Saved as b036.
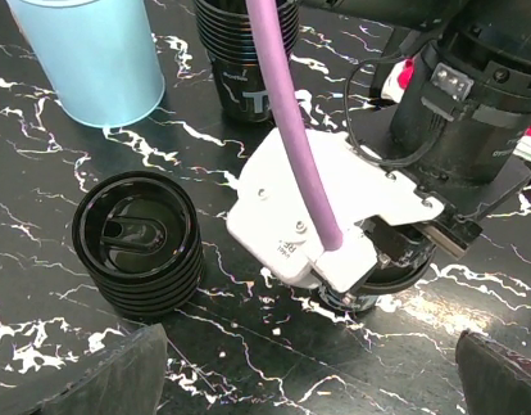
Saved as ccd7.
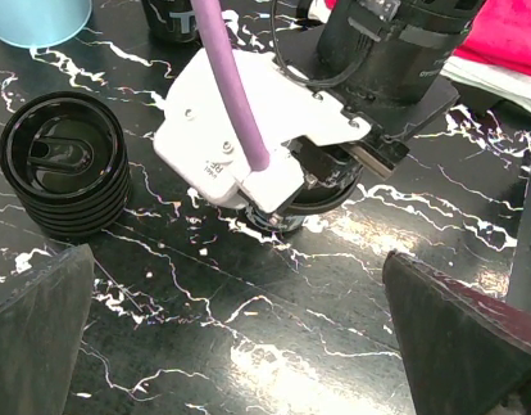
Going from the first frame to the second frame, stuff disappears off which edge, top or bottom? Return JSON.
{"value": "top"}
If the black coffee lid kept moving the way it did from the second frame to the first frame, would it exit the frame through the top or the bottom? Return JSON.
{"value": "the bottom"}
